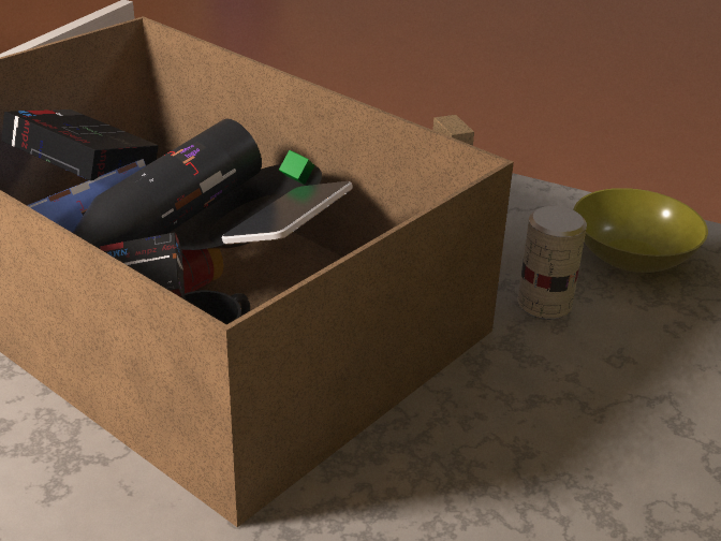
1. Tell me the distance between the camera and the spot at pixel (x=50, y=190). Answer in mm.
Roughly 1346mm.
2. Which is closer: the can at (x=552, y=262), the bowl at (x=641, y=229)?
The can.
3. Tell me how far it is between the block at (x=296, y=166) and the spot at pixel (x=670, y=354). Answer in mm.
Roughly 478mm.
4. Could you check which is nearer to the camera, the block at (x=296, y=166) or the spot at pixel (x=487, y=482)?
The spot at pixel (x=487, y=482).
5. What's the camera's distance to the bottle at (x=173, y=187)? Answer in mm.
Roughly 1111mm.
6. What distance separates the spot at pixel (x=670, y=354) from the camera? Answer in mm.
Roughly 1126mm.
